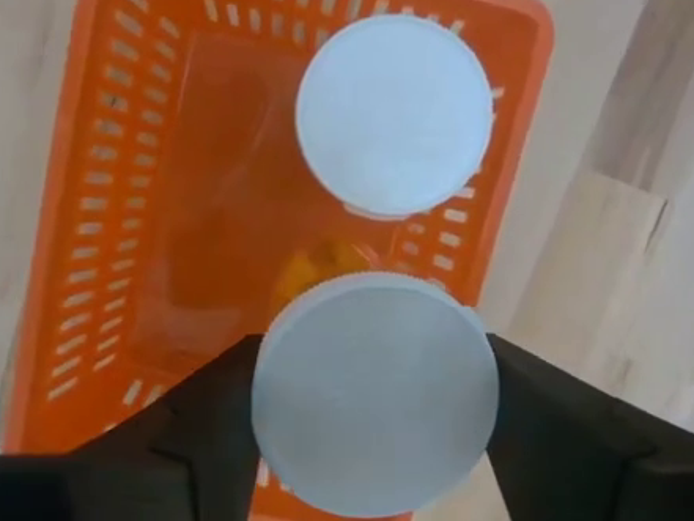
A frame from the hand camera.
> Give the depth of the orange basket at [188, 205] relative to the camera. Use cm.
Close to 18.2 centimeters.
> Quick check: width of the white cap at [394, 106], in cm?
4.4 centimeters, roughly.
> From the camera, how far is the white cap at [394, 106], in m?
The camera is 0.115 meters from the white cap at [394, 106].
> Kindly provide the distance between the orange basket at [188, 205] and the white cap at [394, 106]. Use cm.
Approximately 9.3 centimeters.
